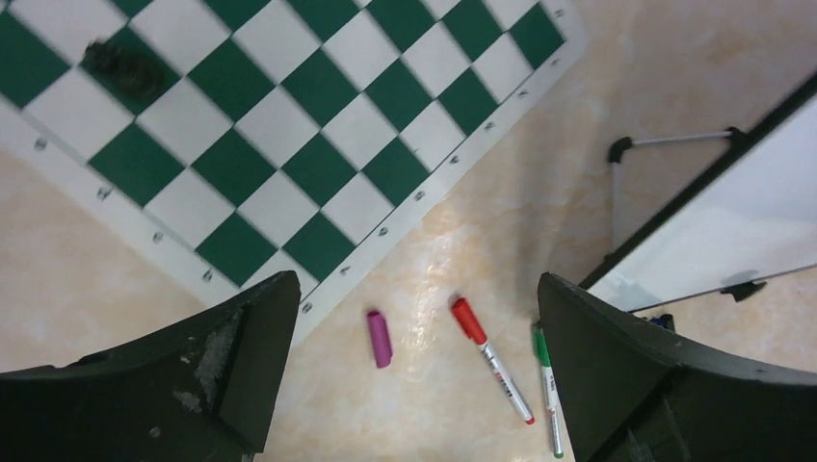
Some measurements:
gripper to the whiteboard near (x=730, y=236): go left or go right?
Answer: Right
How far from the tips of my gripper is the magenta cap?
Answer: Roughly 16.3 cm
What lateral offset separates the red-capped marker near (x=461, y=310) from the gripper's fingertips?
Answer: 3.5 cm right
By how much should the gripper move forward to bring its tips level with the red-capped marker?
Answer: Roughly 7.8 cm
